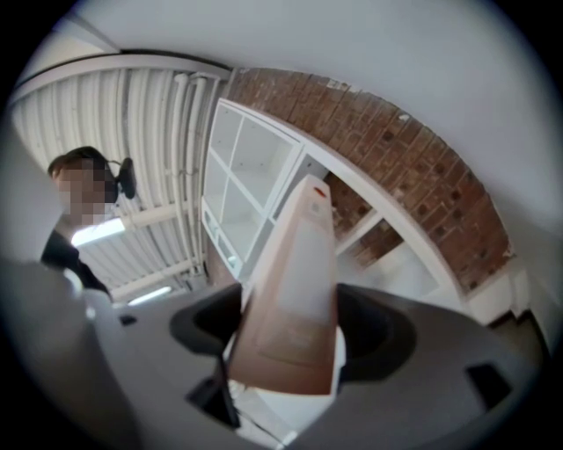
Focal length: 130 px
Q1. In the actual world, the spot at pixel x=213, y=264 is how far from the spot at pixel x=302, y=107?
A1. In the real scene, the spot at pixel x=213, y=264 and the spot at pixel x=302, y=107 are separated by 3.099 metres, point to point.

Q2. How far away does the spot at pixel x=213, y=264 sit from the point where this was shot?
A2. The spot at pixel x=213, y=264 has a depth from the camera of 2.670 metres.

Q3. Quick check: how far is the spot at pixel x=278, y=186 from the spot at pixel x=222, y=245?
A3. The vector from the spot at pixel x=278, y=186 to the spot at pixel x=222, y=245 has a length of 0.754 metres.

Q4. Which of the spot at pixel x=359, y=142 and the spot at pixel x=235, y=120 is at the greater distance from the camera?
A4. Of the two, the spot at pixel x=359, y=142 and the spot at pixel x=235, y=120, the farther is the spot at pixel x=235, y=120.

Q5. How far away does the spot at pixel x=268, y=214 sit from the point where this was shot?
A5. From the lens, the spot at pixel x=268, y=214 is about 0.484 metres away.

Q6. Estimate the camera's range to the spot at pixel x=278, y=186.
A6. The depth of the spot at pixel x=278, y=186 is 0.417 metres.

Q7. I need to know if the spot at pixel x=302, y=107 is closer than 0.26 metres to the camera. Yes or no?
A7. no

Q8. If you measured straight from the spot at pixel x=359, y=142 to the spot at pixel x=268, y=214 with a ruler, what would you get?
A8. As the crow flies, the spot at pixel x=359, y=142 to the spot at pixel x=268, y=214 is 0.484 metres.

